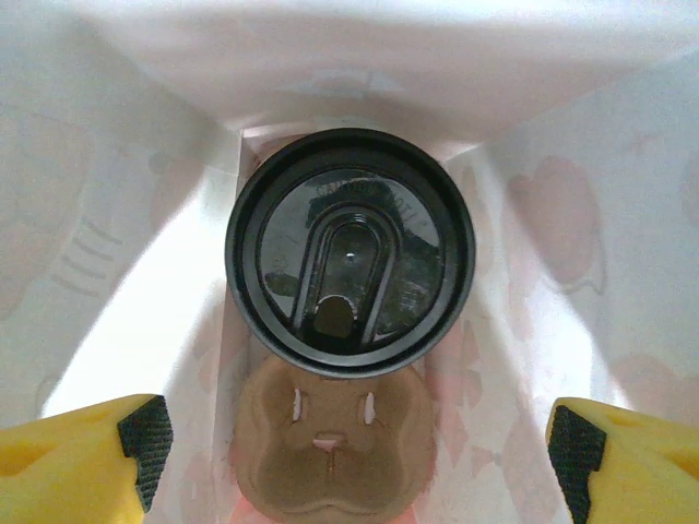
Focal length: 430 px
<question>Report the depth value at pixel [120, 401]. (Unit: inches) Use a full sentence.</question>
<answer>The camera is separated from pixel [120, 401] by 3 inches.</answer>
<question>What depth would a depth sensor at the camera report for pixel [601, 464]? (Unit: inches) Use a full sentence.</question>
<answer>Relative to the camera, pixel [601, 464] sits at a depth of 3 inches.</answer>
<question>Camera distance of pixel [42, 436]? (Unit: inches) Use a full sentence.</question>
<answer>In camera coordinates, pixel [42, 436] has a depth of 3 inches.</answer>
<question>Quick sanity check: pixel [623, 417] more than 1.3 inches out from the camera?</question>
<answer>Yep</answer>
